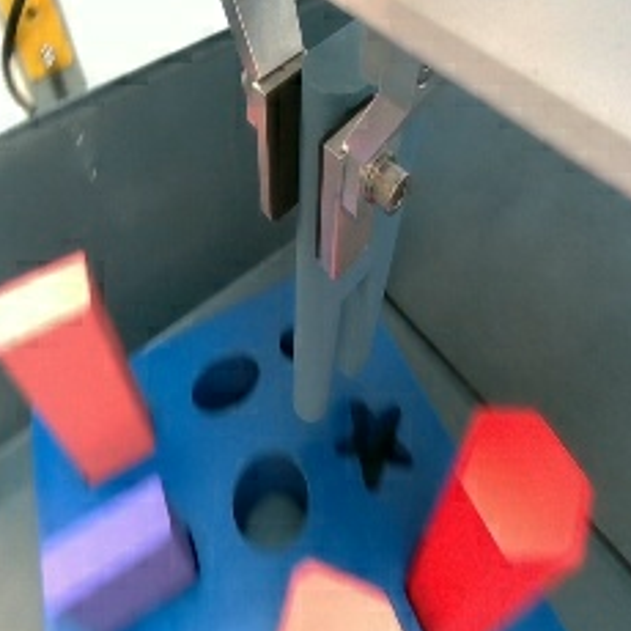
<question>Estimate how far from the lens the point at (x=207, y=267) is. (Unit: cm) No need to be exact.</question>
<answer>about 36cm</answer>
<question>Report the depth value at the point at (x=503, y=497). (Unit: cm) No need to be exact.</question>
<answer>about 14cm</answer>
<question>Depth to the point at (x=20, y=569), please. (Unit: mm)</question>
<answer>about 266mm</answer>
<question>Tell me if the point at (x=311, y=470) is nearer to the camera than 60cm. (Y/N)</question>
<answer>Y</answer>
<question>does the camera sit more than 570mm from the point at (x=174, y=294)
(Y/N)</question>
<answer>N</answer>
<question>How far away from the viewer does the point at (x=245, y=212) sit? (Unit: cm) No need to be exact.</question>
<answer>about 37cm</answer>
